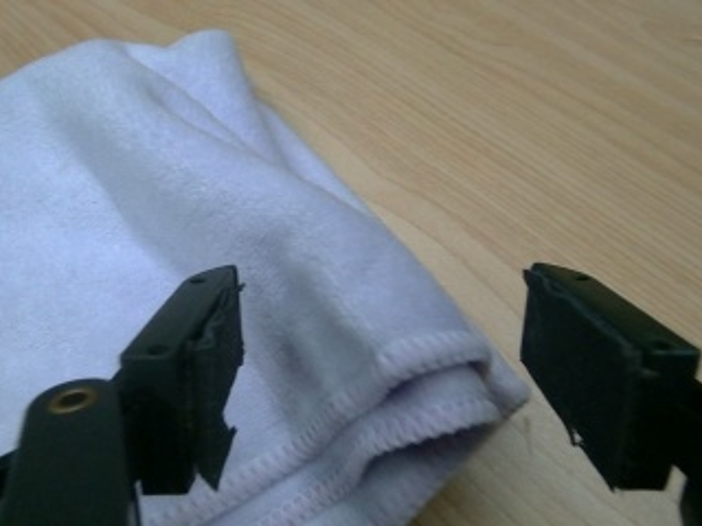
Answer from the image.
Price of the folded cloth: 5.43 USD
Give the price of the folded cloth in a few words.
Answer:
5.43 USD
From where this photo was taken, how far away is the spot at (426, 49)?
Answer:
22.4 centimetres
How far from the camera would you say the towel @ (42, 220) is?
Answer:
15.4 centimetres
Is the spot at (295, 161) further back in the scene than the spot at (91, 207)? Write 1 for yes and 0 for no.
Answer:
1
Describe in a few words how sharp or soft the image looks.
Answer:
Slightly soft and grainy
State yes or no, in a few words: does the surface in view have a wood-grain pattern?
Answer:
Yes, it does
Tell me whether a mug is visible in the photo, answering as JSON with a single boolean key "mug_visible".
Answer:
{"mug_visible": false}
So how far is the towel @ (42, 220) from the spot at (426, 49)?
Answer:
17.6 centimetres
